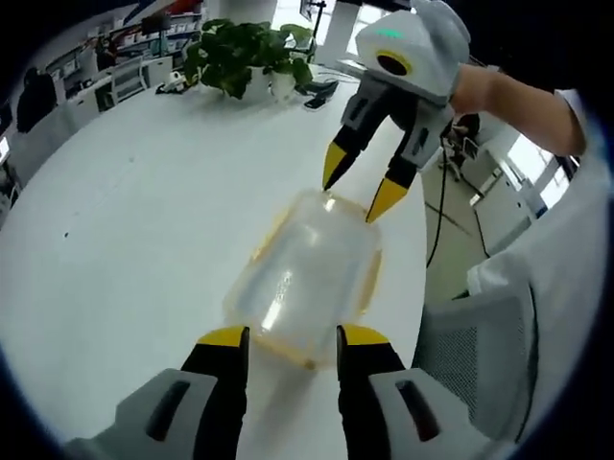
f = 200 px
Could you estimate how far the surface at 464,163 is from the camera? Roughly 87.7 in.
Find the depth of the surface at 413,277. Roughly 11.0 in.
i need the depth for the surface at 261,231 Roughly 10.6 in.
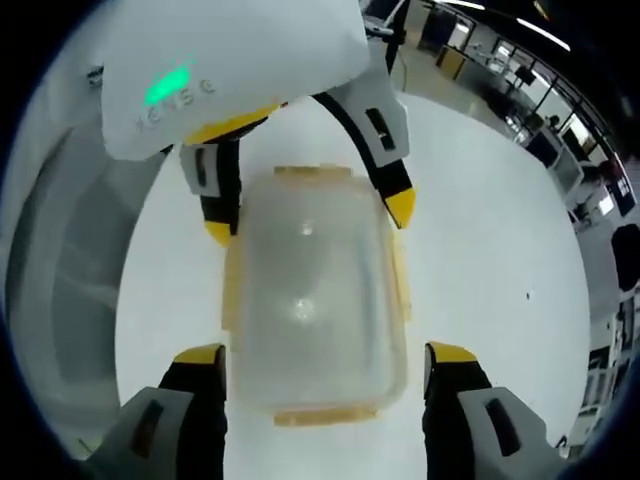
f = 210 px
Could you estimate how far the surface at 392,112 is from the camera? Roughly 3.2 in.
Find the depth of the surface at 410,119. Roughly 13.4 in.
i need the depth for the surface at 297,276 Roughly 6.8 in.
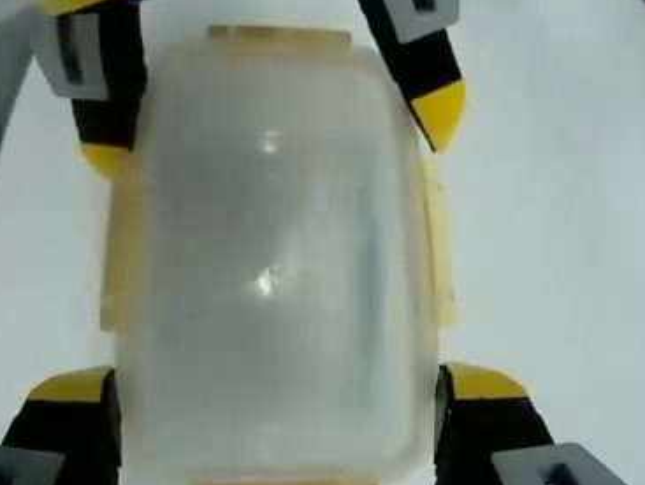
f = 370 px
Could you estimate how far the surface at 524,6 is from the camera? Roughly 11.3 in.
Find the depth of the surface at 269,164. Roughly 6.9 in.
i need the depth for the surface at 99,345 Roughly 6.4 in.
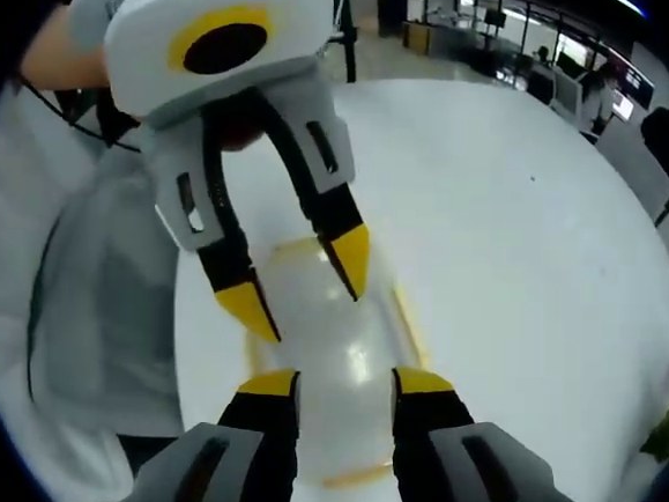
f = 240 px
Could you estimate how far the surface at 149,375 is from the camera? Roughly 7.7 in.
Find the depth of the surface at 337,155. Roughly 4.3 in.
i need the depth for the surface at 518,226 Roughly 10.6 in.
